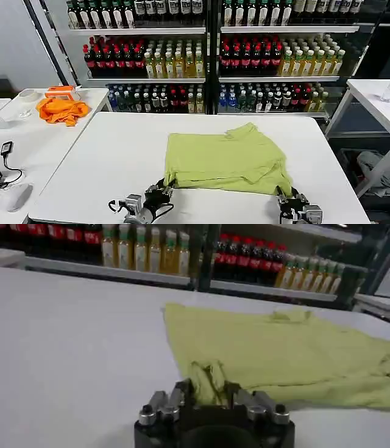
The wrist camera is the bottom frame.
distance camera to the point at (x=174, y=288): 1214 millimeters
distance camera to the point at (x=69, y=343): 267 millimeters
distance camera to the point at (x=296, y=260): 1169 millimeters
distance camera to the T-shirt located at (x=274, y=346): 350 millimeters
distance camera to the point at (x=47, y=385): 198 millimeters
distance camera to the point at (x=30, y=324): 289 millimeters
